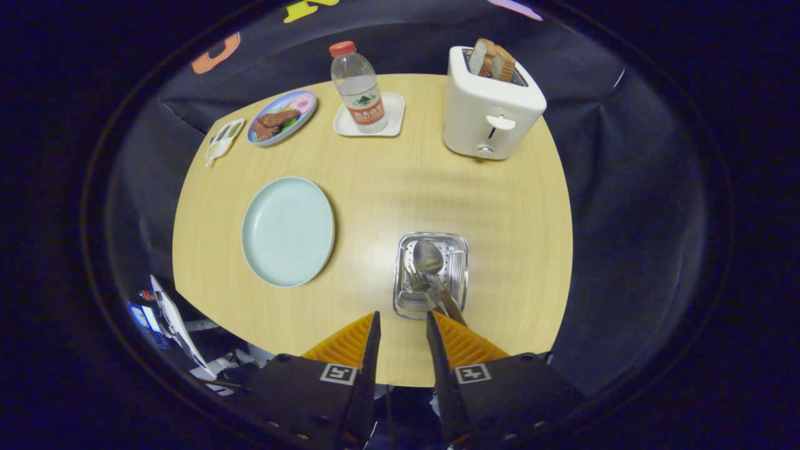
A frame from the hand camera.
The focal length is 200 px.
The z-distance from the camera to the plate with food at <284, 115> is thirteen inches.
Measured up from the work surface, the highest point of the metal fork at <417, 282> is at one inch.
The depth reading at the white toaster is eight inches.
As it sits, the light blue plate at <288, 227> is one inch tall.
